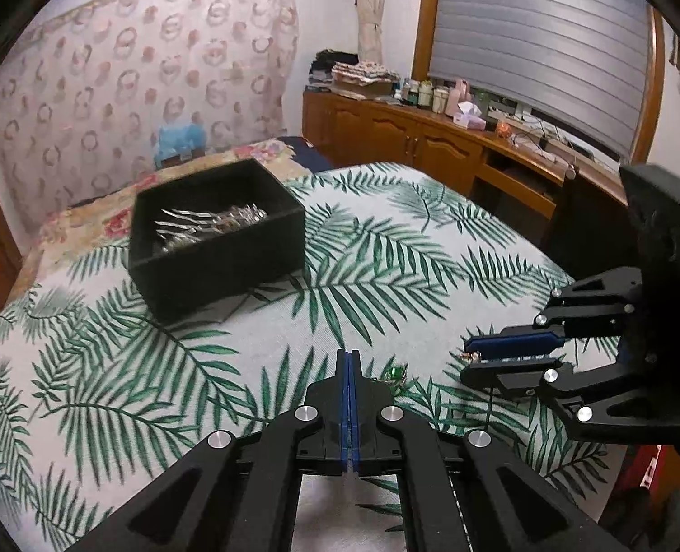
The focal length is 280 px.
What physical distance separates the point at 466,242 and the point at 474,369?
187 mm

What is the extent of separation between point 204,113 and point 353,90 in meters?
1.027

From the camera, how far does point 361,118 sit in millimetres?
1532

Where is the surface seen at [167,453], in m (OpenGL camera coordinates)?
(-0.100, -0.099, -0.111)

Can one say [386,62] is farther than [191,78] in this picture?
Yes

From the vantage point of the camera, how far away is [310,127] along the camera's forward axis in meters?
1.990

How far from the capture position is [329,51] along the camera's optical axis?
1563mm

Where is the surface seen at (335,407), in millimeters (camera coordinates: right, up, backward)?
(-2, -44, -87)

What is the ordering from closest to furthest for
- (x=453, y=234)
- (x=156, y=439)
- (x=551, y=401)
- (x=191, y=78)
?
(x=551, y=401), (x=156, y=439), (x=453, y=234), (x=191, y=78)

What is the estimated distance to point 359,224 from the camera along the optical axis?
0.282 meters

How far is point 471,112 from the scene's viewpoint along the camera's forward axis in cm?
108.1

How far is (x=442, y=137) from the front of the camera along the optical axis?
1160 mm

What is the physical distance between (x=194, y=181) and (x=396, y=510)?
12.16 inches

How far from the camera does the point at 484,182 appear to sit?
3.791 ft

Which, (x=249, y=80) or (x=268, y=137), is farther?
(x=268, y=137)

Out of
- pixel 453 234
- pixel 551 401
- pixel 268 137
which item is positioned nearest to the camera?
pixel 551 401

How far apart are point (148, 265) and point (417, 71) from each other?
202.1 centimetres

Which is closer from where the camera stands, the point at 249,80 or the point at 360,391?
the point at 360,391

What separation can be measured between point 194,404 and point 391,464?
12.8cm

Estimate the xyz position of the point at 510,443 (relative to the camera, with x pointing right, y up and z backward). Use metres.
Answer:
(0.108, -0.105, -0.128)

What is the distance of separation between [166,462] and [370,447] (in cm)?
12.6

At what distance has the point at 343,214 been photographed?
29.4 cm

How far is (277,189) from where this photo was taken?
22.3cm
